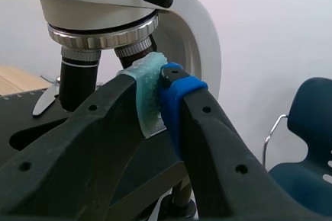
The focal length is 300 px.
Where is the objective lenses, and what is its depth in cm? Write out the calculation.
Location: (79, 78)
Edge pixels: (61, 78), (95, 82)
Size in the image = √((95 − 61)² + (82 − 78)²) = 34 px
Physical size ≈ 2.1 cm
Distance = focal length × physical size / size in the image = 300 × 2.1 / 34 = 18.5 cm
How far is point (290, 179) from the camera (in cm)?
104.5
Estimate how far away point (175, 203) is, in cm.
21.0
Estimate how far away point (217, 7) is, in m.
1.105
